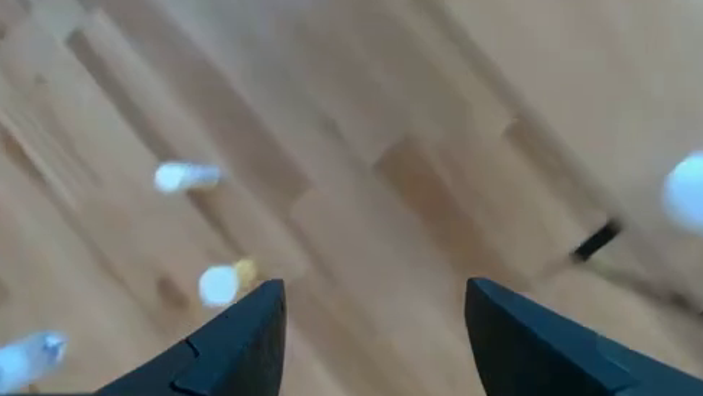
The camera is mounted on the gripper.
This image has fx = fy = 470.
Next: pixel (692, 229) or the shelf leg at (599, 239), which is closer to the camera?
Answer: pixel (692, 229)
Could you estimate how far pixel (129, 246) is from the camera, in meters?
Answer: about 0.387m
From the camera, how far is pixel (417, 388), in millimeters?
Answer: about 369mm
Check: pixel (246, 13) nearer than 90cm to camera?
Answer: yes
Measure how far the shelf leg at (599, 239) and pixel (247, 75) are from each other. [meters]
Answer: about 0.302m
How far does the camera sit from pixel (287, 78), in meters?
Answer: about 0.375m
